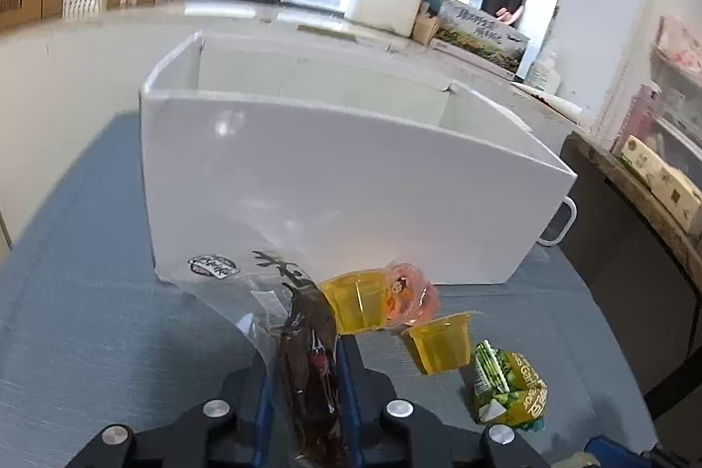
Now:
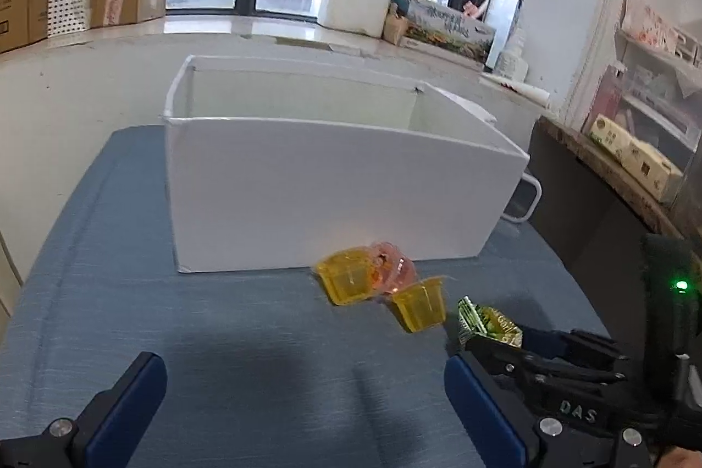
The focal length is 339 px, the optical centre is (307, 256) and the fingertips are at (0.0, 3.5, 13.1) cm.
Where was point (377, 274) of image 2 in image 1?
[393, 302]
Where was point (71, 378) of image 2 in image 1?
[24, 395]
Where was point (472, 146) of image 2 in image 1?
[511, 153]
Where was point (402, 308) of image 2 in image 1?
[419, 344]
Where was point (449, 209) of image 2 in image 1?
[483, 226]
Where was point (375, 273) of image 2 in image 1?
[391, 300]
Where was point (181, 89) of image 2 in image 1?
[178, 68]
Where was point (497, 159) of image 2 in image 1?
[539, 173]
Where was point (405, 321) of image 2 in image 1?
[422, 360]
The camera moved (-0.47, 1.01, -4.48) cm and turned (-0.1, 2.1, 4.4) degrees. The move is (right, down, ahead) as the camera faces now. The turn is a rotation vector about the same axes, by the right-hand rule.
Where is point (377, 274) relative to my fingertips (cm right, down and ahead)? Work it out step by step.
Same point in image 1: (393, 302)
Lens distortion: small
With the camera's turn undone = (393, 302) rotated by (0.1, -2.1, -4.4) degrees = (383, 295)
Parallax in y = 295 - 274 = 21 px
Pixels from centre = 295 - 256 = 39 px
Depth = (focal length * move down - pixels from centre * move ahead) / parallax = (339 * 1.01 - 39 * (-4.48)) / 21 = (342.39 - (-174.72)) / 21 = 517.11 / 21 = 24.6 cm
Right of the camera ≈ 5.2 cm
Down from the camera ≈ 1.4 cm
Offset = (right, down, depth) - fingertips = (5.2, 1.4, 24.6) - (0.0, 3.5, 13.1) = (5.2, -2.1, 11.5) cm
Would the fingertips close on that exact spot? no
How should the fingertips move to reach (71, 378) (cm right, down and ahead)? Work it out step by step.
Same point in image 1: (24, 395)
Lens distortion: too large to triangulate
Depth by eye ≈ 16.2 cm
Right of the camera ≈ -14.6 cm
Down from the camera ≈ 7.6 cm
Offset = (right, down, depth) - fingertips = (-14.6, 7.6, 16.2) - (0.0, 3.5, 13.1) = (-14.6, 4.1, 3.1) cm
Would the fingertips close on that exact spot? no
